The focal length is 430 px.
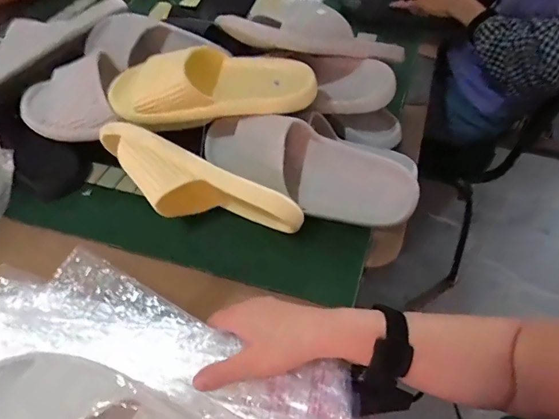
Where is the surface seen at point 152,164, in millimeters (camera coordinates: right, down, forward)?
(-148, -53, 506)

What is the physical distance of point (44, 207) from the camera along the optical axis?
0.629m

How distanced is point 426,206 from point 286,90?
1113 millimetres

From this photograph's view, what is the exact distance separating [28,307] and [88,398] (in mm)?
160

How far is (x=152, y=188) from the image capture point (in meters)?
0.503

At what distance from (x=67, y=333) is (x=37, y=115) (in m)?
0.319

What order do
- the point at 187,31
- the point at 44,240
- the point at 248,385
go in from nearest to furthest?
the point at 248,385
the point at 44,240
the point at 187,31

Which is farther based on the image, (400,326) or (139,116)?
(139,116)

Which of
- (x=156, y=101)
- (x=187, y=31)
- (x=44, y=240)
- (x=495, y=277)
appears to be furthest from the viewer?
(x=495, y=277)

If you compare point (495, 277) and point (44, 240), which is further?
point (495, 277)

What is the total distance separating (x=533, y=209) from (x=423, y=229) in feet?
1.332

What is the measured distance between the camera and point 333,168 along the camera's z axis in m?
0.555

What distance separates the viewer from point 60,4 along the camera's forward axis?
1.110m

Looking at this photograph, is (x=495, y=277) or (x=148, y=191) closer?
(x=148, y=191)

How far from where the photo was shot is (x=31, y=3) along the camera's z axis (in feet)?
3.674

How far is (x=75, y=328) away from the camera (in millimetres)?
440

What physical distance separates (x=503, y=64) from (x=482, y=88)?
0.080 m

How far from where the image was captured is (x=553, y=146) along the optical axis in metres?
1.906

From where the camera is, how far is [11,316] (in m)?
0.438

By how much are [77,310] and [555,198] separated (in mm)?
1717

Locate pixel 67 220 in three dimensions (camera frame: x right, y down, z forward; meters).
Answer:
(-0.306, 0.016, 0.628)

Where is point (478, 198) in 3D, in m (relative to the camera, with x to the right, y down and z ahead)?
(0.694, -0.039, 1.494)

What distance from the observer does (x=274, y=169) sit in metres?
0.521
